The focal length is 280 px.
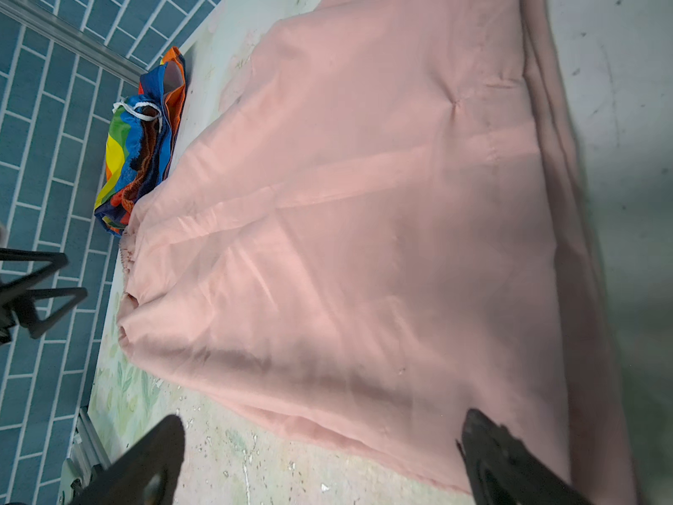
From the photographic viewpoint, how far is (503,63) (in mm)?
154

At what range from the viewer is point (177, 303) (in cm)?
30.2

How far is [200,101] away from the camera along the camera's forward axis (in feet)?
1.41

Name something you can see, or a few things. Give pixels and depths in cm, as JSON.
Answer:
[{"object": "cloth", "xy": [366, 219], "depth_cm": 18.2}, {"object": "rainbow-striped shorts", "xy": [144, 144], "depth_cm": 46.2}]

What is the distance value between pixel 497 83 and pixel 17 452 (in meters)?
0.91

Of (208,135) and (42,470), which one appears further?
(42,470)

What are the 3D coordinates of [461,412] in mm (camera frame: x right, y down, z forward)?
(54, 66, 127)

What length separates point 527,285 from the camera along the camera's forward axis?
0.401ft

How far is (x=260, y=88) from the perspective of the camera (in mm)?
267

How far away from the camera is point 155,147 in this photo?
47.0 cm

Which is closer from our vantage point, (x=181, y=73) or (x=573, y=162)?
(x=573, y=162)

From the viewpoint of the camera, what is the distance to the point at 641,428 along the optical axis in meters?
0.11

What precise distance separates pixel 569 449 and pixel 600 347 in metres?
0.04

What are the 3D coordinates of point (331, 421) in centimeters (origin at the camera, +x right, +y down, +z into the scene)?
(-0.3, 9.2, 16.2)

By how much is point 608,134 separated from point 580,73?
32mm

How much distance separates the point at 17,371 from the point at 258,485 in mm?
631

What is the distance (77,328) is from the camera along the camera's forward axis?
0.58 meters

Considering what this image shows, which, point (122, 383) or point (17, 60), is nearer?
point (122, 383)
